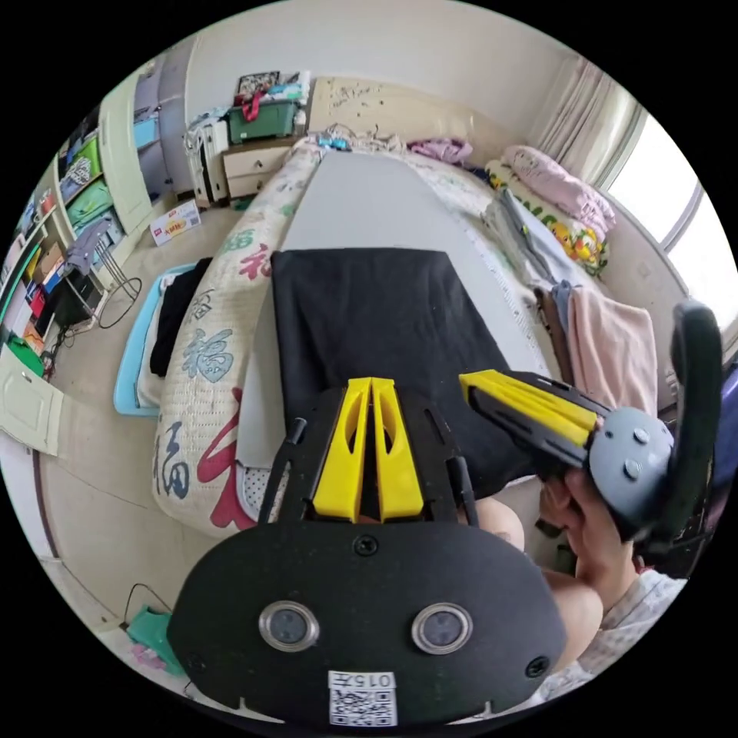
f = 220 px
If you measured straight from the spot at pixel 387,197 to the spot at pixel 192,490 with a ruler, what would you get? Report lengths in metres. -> 0.784
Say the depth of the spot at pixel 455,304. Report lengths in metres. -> 0.303
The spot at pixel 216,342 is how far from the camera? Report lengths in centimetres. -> 24.3
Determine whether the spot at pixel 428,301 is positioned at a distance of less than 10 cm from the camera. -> No
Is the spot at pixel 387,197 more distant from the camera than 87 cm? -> No
